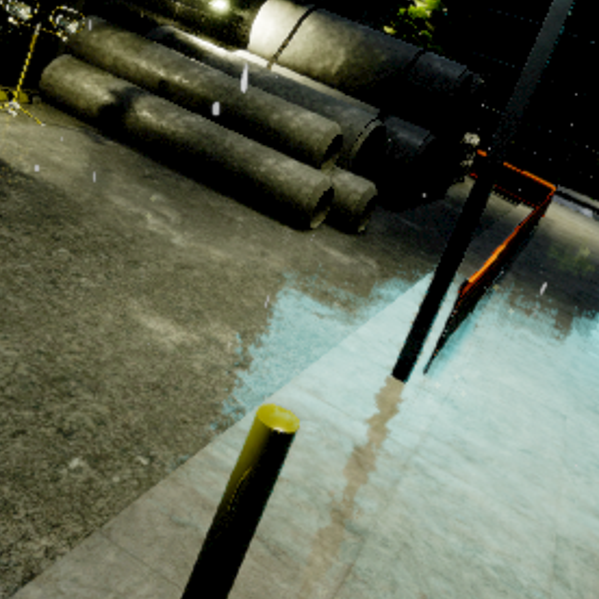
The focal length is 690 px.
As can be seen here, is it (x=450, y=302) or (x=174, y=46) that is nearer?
(x=450, y=302)

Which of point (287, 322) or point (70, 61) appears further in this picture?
point (70, 61)

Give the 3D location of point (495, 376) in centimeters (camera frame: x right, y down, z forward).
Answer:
(236, 87, 831)

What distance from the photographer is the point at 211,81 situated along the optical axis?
479 inches

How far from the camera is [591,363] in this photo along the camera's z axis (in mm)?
10137

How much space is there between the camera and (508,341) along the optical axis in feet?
31.7

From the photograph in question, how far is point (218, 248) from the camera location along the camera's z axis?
9.30 metres

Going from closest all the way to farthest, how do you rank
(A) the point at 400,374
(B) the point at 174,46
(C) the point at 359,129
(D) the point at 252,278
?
(A) the point at 400,374 → (D) the point at 252,278 → (C) the point at 359,129 → (B) the point at 174,46

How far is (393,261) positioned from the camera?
11853mm

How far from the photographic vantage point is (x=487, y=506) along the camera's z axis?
573cm

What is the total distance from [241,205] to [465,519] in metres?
7.27

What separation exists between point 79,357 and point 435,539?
305 cm

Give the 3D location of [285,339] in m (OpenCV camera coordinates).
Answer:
(-0.11, 0.36, 7.54)

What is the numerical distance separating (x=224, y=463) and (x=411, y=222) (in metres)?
11.1

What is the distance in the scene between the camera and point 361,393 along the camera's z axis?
6702 millimetres

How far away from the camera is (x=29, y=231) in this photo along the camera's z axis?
25.3 feet

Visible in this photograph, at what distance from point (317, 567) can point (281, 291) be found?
455 cm

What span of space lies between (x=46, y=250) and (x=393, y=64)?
11.1 metres

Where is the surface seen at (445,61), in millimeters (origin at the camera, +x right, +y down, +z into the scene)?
(3586, -5816, 15974)

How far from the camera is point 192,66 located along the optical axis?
1237 cm

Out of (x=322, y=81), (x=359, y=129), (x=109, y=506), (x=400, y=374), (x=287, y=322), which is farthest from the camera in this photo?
(x=322, y=81)

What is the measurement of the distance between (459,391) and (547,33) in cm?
381

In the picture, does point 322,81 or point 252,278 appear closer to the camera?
point 252,278
